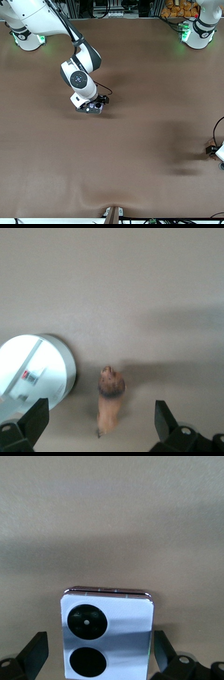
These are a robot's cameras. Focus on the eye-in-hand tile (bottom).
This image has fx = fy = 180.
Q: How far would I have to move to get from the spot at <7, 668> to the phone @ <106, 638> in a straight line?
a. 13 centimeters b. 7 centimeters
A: b.
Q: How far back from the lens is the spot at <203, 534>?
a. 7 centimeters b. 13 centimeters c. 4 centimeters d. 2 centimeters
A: b.
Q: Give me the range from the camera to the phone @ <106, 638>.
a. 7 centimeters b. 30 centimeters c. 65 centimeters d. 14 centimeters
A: d.
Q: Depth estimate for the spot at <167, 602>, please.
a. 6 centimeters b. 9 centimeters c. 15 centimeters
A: c.
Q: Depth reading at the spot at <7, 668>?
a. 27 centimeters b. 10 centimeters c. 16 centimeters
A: b.
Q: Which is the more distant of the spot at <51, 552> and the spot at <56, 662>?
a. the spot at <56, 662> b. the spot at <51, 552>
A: a.
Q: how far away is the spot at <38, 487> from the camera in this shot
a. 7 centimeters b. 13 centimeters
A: b.
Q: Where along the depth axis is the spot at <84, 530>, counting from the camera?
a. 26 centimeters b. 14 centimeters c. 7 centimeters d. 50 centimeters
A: b.
